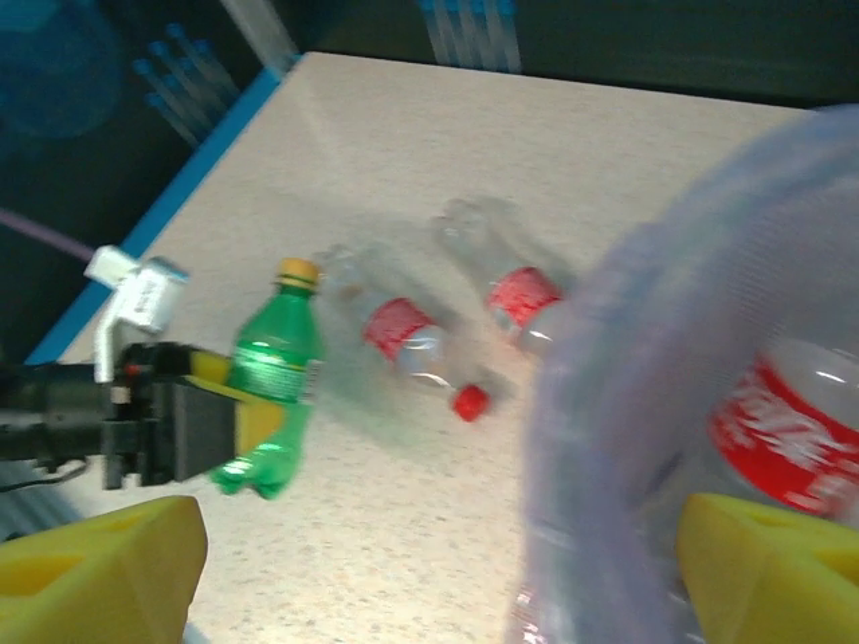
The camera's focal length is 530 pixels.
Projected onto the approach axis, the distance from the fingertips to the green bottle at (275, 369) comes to 22.4 centimetres.
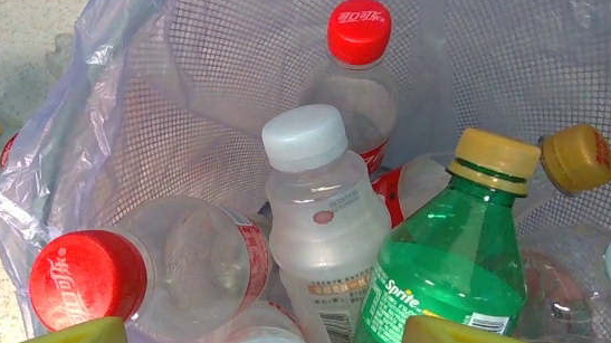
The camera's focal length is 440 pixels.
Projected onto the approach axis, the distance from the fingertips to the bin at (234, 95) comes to 18.2 centimetres.
